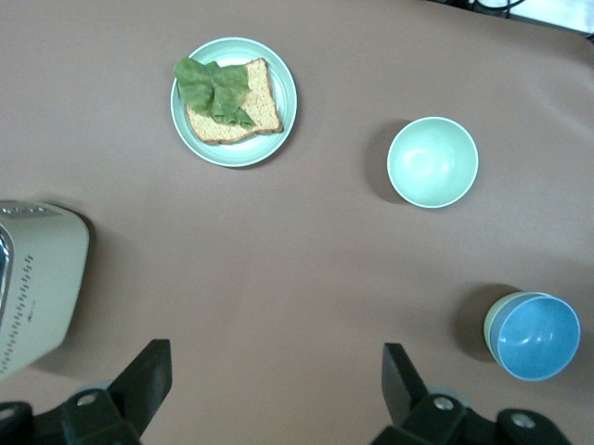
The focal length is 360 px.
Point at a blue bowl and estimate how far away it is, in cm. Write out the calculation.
Position in the image: (540, 337)
Edges: (532, 292), (532, 380)
Size in pixels = 380 - 292 = 88 px
True size ≈ 13.8 cm
Distance = focal length * true size / size in pixels = 360 * 13.8 / 88 = 56.5 cm
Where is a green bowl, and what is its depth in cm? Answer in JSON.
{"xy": [489, 324], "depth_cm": 55.2}
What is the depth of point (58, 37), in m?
0.584
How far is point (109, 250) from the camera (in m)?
0.612
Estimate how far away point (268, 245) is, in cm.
60.2
